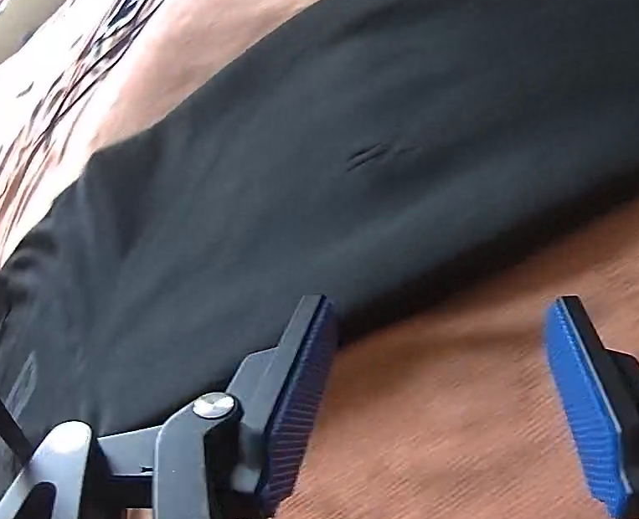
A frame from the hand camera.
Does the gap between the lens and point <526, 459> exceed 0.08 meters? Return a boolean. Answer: True
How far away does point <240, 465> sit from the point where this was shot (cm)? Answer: Approximately 7.7 centimeters.
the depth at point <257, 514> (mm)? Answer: Approximately 72 millimeters.
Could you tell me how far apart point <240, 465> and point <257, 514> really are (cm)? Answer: Approximately 0.8 centimeters.
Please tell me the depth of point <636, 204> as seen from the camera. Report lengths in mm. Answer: Approximately 158 millimeters.
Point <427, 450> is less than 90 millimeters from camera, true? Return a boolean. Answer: False
